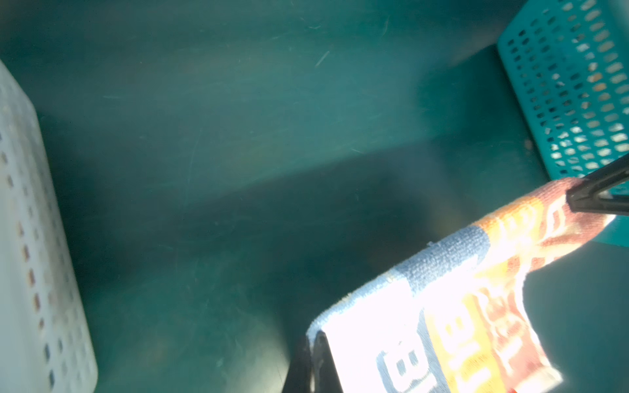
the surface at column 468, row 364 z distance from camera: 201 millimetres
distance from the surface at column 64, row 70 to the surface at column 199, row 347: 212 millimetres
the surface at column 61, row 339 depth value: 119 millimetres
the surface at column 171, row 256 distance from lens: 164 millimetres
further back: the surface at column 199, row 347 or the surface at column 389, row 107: the surface at column 389, row 107
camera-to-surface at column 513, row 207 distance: 144 millimetres
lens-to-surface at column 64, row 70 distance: 160 millimetres
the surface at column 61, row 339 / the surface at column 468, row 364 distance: 300 millimetres
